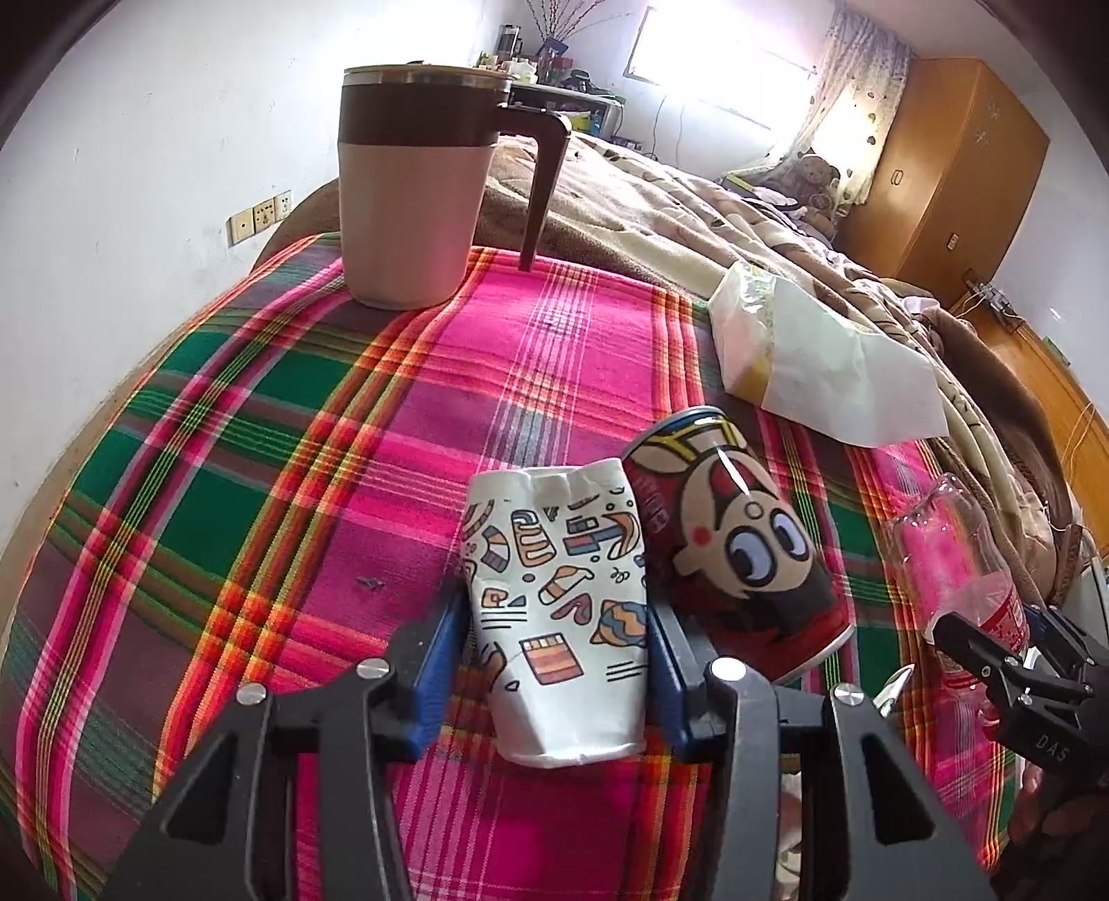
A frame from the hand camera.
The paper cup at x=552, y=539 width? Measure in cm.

Approximately 4.3 centimeters.

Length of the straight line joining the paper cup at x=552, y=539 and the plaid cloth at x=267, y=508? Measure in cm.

Just about 9.9 centimeters.

